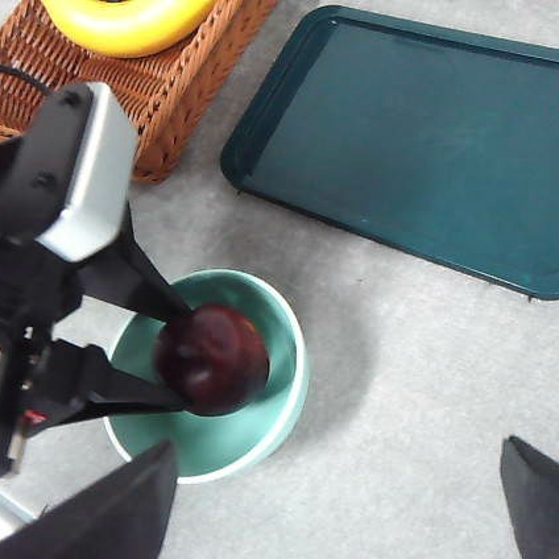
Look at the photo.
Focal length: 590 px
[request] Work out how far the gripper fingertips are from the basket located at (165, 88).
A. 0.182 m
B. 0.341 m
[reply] B
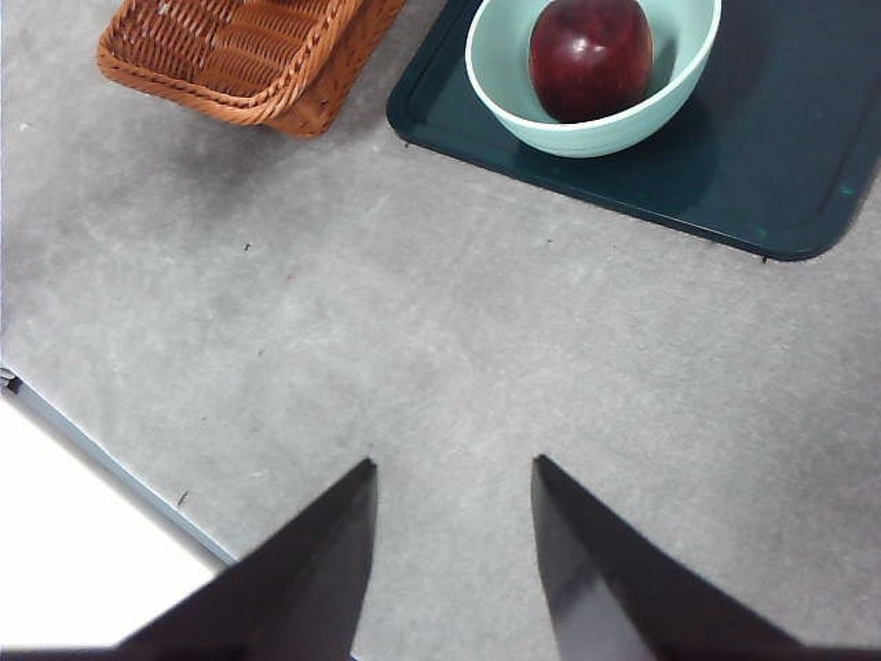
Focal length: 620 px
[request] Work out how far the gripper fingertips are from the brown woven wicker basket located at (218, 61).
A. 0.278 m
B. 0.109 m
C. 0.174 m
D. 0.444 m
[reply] D
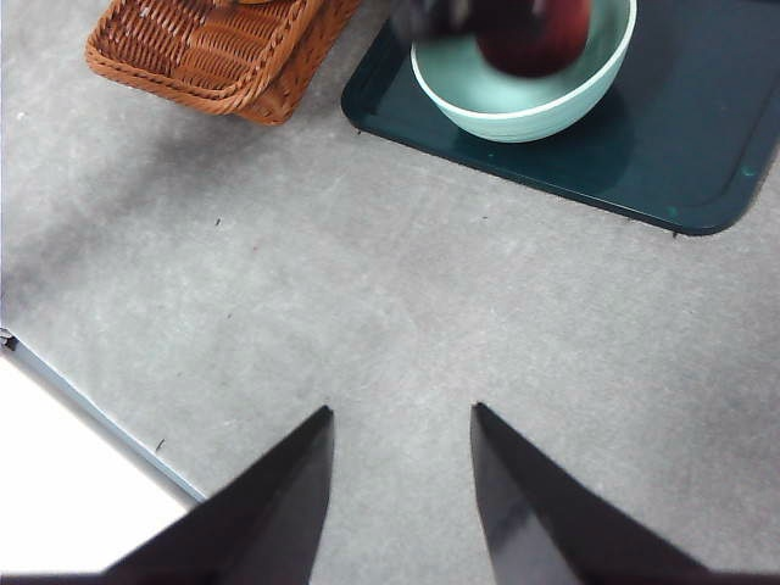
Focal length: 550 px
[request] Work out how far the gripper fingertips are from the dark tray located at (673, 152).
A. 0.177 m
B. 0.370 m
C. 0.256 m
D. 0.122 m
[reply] C
